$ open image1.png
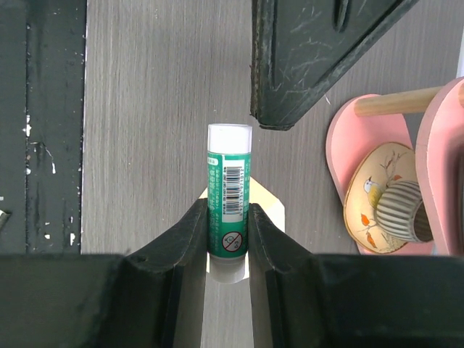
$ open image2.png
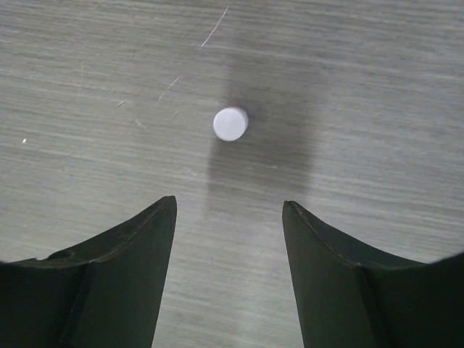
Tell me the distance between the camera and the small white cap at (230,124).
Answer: 0.171 meters
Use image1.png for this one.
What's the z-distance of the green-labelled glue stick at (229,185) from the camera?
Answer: 0.121 meters
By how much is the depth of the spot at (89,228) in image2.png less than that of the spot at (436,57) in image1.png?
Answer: 0.339 meters
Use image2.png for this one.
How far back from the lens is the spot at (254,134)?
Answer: 0.191 meters
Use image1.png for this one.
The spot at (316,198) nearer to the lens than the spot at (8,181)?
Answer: no
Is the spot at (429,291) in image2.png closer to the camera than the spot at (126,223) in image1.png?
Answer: yes
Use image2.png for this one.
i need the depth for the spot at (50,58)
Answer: 0.196 meters
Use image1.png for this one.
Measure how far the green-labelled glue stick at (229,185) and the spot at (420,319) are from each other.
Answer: 0.094 meters
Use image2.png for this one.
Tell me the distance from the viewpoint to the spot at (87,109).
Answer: 0.201 meters
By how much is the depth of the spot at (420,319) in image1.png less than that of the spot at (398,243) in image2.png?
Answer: 0.168 meters
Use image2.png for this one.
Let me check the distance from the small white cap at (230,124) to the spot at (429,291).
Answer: 0.139 meters
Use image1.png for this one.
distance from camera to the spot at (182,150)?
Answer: 0.408 meters
